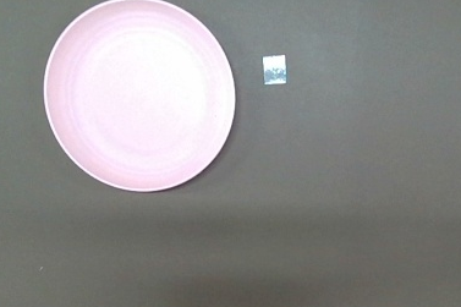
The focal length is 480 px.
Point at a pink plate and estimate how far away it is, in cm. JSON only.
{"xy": [140, 92], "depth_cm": 50.9}
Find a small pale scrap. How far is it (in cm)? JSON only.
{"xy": [275, 67], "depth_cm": 51.5}
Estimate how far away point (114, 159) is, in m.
0.518
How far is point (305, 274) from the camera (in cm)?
55.6
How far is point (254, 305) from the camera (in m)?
0.561
